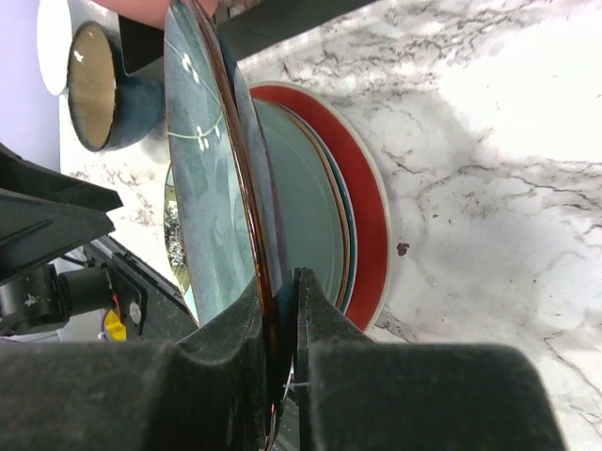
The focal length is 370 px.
Is it the spot at (x=255, y=394) or the spot at (x=66, y=185) that's closer to the camera?

The spot at (x=255, y=394).

Is it the spot at (x=288, y=41) or the spot at (x=433, y=314) that's closer to the camera?

The spot at (x=433, y=314).

Is it the spot at (x=383, y=148) or the spot at (x=583, y=384) that's closer to the camera?

The spot at (x=583, y=384).

What's the distance from my viewpoint to the spot at (x=194, y=263)? Measure in centimeters.

Approx. 26.4 centimeters.

how far apart the spot at (x=583, y=384) and the spot at (x=433, y=314)
Measure in centimeters.

Approx. 7.9 centimeters.

